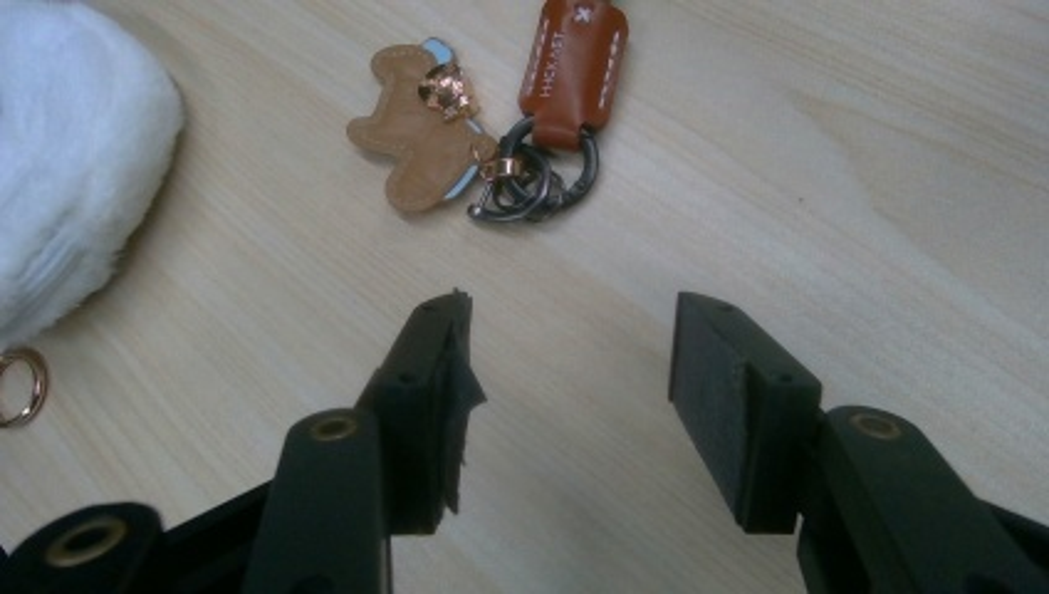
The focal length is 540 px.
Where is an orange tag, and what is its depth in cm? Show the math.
Pixel: (570, 80)
Edge pixels: (531, 64), (613, 82)
Size in pixels = sqrt((613 - 531)**2 + (82 - 64)**2) = 84 px
True size ~ 2.3 cm
Distance from the camera = focal length * true size / size in pixels = 540 * 2.3 / 84 = 14.8 cm
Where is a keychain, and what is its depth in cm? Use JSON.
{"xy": [421, 129], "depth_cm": 16.0}
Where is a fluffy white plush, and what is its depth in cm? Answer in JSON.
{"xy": [90, 95], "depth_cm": 16.6}
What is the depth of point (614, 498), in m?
0.14
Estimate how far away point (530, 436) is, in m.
0.14
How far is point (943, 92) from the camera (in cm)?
13.0
